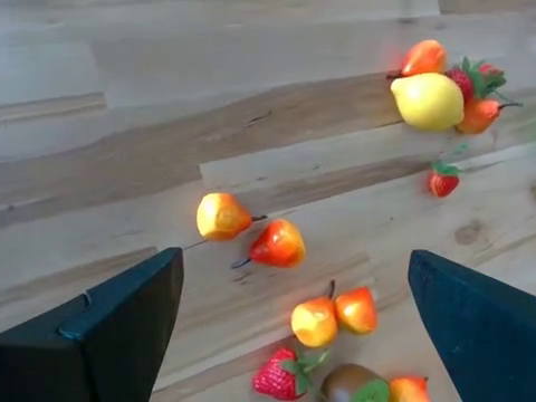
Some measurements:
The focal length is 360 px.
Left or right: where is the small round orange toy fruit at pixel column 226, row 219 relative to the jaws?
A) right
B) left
B)

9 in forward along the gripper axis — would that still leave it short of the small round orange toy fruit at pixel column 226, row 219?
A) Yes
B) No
B)

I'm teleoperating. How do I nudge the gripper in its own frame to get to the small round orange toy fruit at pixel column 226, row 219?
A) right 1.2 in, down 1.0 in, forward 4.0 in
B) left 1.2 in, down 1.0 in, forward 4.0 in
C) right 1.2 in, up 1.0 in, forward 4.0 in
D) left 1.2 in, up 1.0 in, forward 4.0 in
B)

